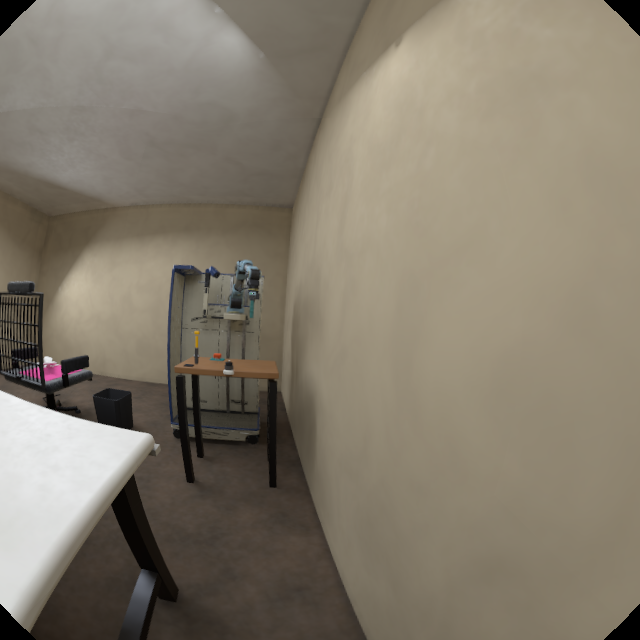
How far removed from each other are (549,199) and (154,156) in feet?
10.72

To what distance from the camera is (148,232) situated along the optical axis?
3244 millimetres

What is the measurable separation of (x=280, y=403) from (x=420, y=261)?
118.20 inches

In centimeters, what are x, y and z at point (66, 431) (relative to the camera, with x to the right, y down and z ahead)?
(-67.7, 29.8, 40.0)

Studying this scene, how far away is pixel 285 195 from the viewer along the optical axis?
10.781 feet

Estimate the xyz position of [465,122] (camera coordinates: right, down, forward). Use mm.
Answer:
(253, -343, 304)

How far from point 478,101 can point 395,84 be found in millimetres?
430

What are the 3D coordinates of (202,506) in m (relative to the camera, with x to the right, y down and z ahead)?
(-0.658, 1.044, 1.072)

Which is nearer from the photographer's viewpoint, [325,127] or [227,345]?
[325,127]

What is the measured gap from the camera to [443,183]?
392 mm

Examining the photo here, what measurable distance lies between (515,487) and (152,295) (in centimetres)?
417.0

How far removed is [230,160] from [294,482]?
309.4cm

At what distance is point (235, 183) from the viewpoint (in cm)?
290.0

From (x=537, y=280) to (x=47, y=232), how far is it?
6183 millimetres

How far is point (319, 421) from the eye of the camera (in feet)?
4.09

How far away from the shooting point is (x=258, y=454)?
5.905 feet

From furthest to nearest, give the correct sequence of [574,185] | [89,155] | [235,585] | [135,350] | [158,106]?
1. [135,350]
2. [89,155]
3. [158,106]
4. [235,585]
5. [574,185]

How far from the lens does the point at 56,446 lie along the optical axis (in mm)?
323

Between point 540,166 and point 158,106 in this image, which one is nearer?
point 540,166

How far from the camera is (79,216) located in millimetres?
2889

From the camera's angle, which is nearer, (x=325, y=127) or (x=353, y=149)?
(x=353, y=149)

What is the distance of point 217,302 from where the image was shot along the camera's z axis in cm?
217.9

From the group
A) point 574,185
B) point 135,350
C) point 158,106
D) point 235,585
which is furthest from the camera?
point 135,350
